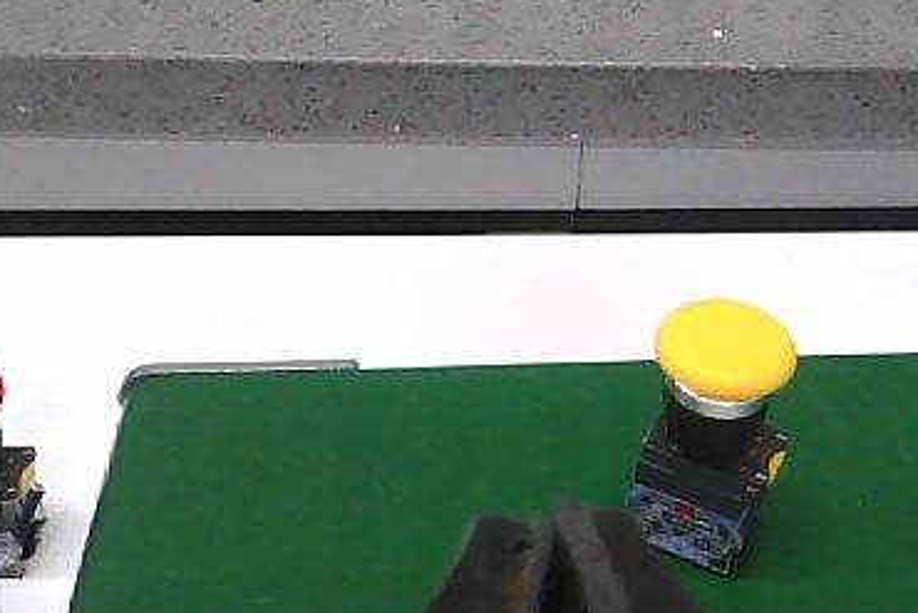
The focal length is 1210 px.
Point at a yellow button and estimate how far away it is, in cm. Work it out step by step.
Pixel: (725, 348)
Endpoints: (656, 349), (795, 349)
Size in pixels = 795 - 656 = 139 px
Real size ~ 3.6 cm
Distance from the camera = focal length * real size / size in pixels = 1210 * 3.6 / 139 = 31.3 cm
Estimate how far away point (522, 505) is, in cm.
37.5
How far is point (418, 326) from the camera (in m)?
0.55
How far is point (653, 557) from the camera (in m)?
0.10
